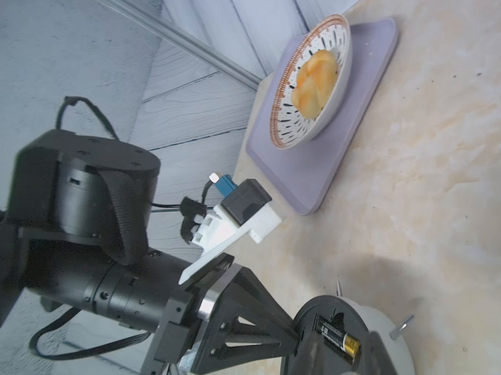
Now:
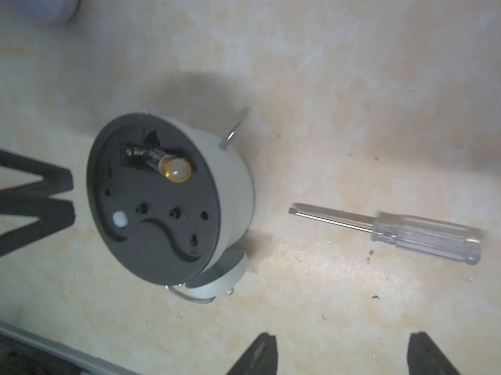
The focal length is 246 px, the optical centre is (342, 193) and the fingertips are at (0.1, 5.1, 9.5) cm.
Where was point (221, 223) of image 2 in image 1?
out of view
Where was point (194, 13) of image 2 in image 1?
[395, 216]
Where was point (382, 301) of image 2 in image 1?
out of view
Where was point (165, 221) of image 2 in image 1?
out of view
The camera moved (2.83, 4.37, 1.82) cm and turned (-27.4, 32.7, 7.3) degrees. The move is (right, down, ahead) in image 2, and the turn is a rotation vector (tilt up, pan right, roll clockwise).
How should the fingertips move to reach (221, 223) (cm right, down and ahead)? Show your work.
In image 1: out of view, so can't triangulate
Estimated depth ≈ 16.4 cm
Right of the camera = (x - centre x) · depth / focal length = (221 - 342) · 16.4 / 246 = -8.1 cm
Down from the camera = (y - centre y) · depth / focal length = (223 - 193) · 16.4 / 246 = 2.0 cm
From the fingertips = (right, down, depth) - fingertips = (-8.1, 2.0, 16.4) - (0.1, 5.1, 9.5) = (-8.2, -3.1, 6.9) cm
Between the fingers? no
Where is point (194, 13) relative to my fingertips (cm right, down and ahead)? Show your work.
In image 1: (395, 216)
Lens distortion: small, but non-square pixels can throw off triangulation
Estimated depth ≈ 19.8 cm
Right of the camera ≈ -11.9 cm
Down from the camera ≈ -13.6 cm
From the fingertips = (right, down, depth) - fingertips = (-11.9, -13.6, 19.8) - (0.1, 5.1, 9.5) = (-12.0, -18.7, 10.3) cm
Between the fingers? no
